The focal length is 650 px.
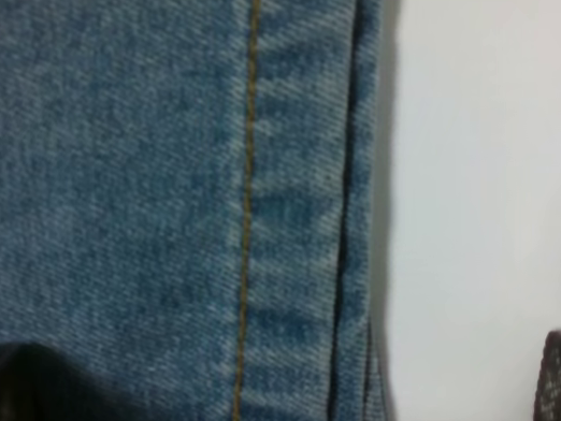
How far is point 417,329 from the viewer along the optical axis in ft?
0.409

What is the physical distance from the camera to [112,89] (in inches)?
4.63

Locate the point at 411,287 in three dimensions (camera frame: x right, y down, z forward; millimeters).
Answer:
(25, 14, 124)

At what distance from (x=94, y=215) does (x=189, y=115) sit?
0.083ft

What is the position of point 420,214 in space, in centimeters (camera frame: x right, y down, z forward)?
(2.6, 0.1, 12.3)

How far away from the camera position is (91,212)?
0.119m

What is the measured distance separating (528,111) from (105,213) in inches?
3.13

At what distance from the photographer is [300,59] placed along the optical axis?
0.118 metres

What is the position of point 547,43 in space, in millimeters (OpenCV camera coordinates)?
(48, -30, 121)

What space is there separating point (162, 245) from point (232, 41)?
0.128 feet

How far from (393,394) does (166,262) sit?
0.165 feet

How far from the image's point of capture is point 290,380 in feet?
0.402

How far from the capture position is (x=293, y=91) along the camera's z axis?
11.8 centimetres

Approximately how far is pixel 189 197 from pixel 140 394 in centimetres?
3.9

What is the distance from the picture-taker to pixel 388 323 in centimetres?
12.5

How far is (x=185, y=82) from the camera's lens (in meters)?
0.118

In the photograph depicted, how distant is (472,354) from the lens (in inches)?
4.94
